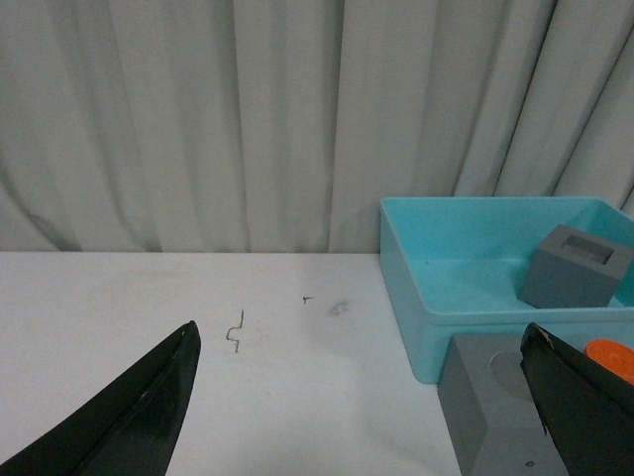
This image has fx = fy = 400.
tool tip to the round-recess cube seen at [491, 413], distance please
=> around 235 millimetres
